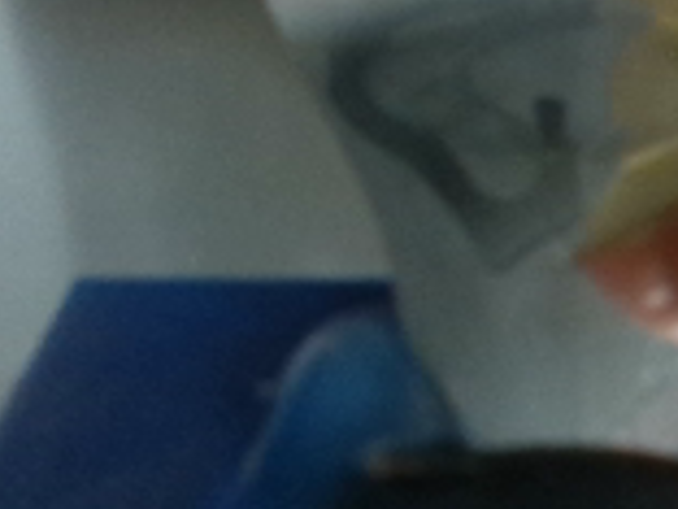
From the viewpoint of this photo, the spot at pixel (149, 119) is 13.3 cm away.
The photo places the spot at pixel (15, 202) at a depth of 13.1 cm.
The spot at pixel (97, 41) sits 13.4 cm from the camera.
